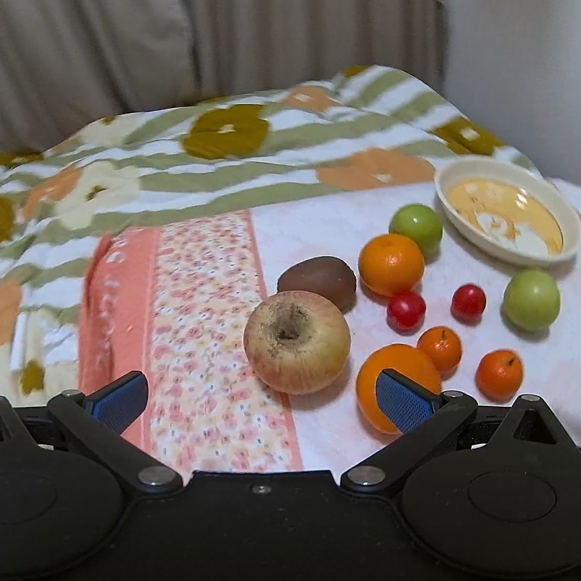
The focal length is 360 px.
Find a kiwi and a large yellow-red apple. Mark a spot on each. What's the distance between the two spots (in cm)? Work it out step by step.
Kiwi: pixel (327, 277), depth ≈ 28.4 cm
Large yellow-red apple: pixel (297, 339), depth ≈ 22.2 cm
Difference in the image plane ≈ 5.2 cm
Depth difference = 28.4 - 22.2 = 6.2 cm
Straight-line distance = sqrt(difference in the image plane^2 + depth difference^2) = sqrt(5.2^2 + 6.2^2) = 8.1 cm
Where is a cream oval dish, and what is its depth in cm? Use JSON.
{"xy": [509, 212], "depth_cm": 35.1}
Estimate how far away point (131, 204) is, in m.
0.779
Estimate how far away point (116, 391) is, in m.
0.117
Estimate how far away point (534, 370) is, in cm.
22.9
